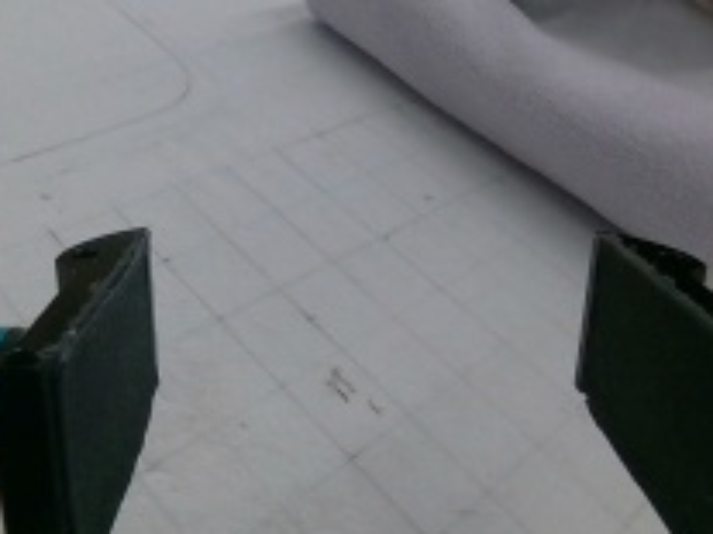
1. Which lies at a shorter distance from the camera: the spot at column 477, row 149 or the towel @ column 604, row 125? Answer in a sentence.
Of the spot at column 477, row 149 and the towel @ column 604, row 125, the one in front from the camera's view is the towel @ column 604, row 125.
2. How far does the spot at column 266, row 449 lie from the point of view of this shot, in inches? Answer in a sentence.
The camera is separated from the spot at column 266, row 449 by 6.2 in.
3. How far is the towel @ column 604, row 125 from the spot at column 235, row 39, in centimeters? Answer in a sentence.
A string stretched from the towel @ column 604, row 125 to the spot at column 235, row 39 would measure 14.1 cm.
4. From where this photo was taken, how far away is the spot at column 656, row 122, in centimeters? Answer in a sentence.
The range from the camera to the spot at column 656, row 122 is 22.4 cm.
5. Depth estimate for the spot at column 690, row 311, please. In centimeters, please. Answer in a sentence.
The range from the camera to the spot at column 690, row 311 is 8.3 cm.
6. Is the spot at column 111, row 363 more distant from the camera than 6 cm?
yes
